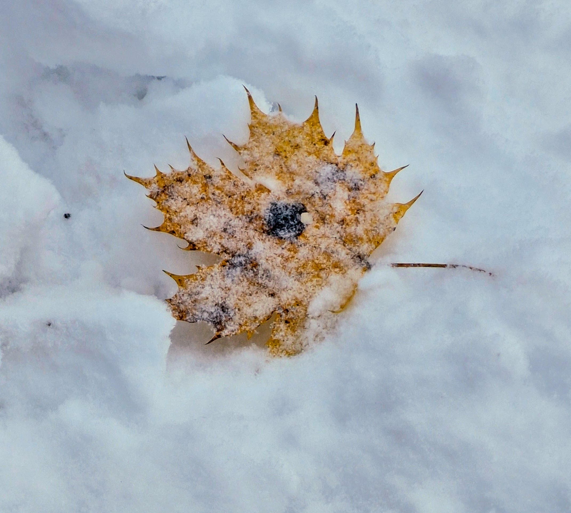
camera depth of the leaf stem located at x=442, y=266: 11.7 inches
